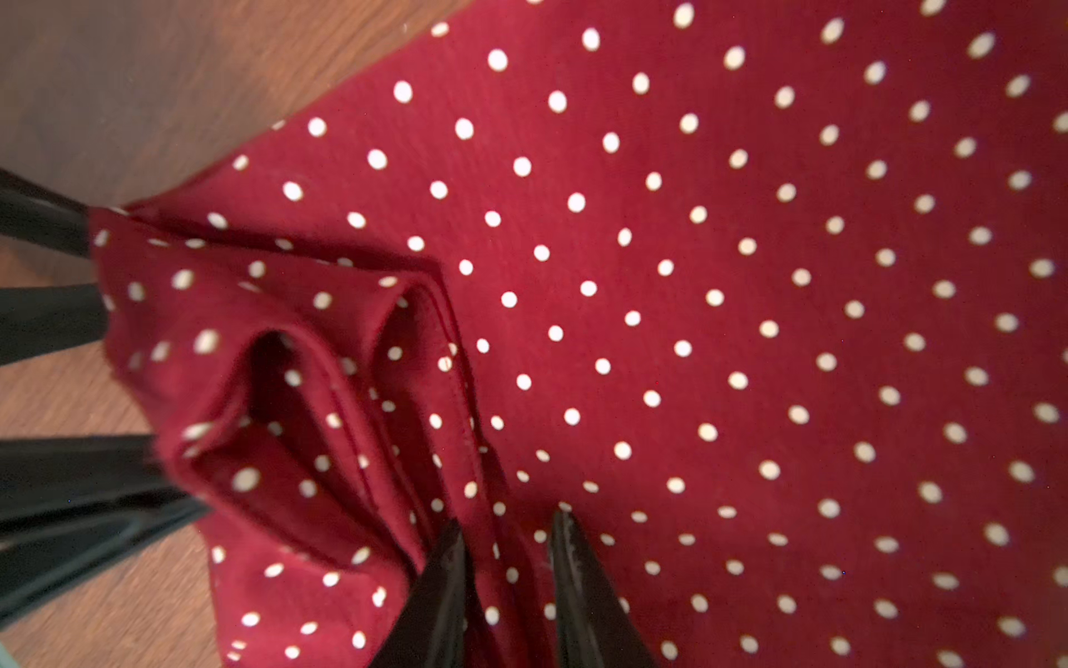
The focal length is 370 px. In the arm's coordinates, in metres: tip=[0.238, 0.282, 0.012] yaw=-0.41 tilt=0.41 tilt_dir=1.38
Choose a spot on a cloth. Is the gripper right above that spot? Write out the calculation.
Cloth: at (643, 265)
Spot straight below the gripper: (524, 544)
Gap right in the picture ≈ 0.028 m
Gap up in the picture ≈ 0.066 m
Picture right, in the arm's axes = (cos(yaw), sin(yaw)) = (cos(-0.41), sin(-0.41)) = (0.917, -0.399)
Picture up, in the arm's axes = (-sin(yaw), cos(yaw)) = (0.399, 0.917)
Move = gap right × picture right + gap up × picture up = 0.028 × (0.917, -0.399) + 0.066 × (0.399, 0.917) = (0.052, 0.049) m
New position = tip + move = (0.238, 0.282) + (0.052, 0.049) = (0.290, 0.331) m
Distance to move = √(0.052² + 0.049²) = 0.071 m
Lined up (within 0.02 m)? 0.071 ≥ 0.02, so no
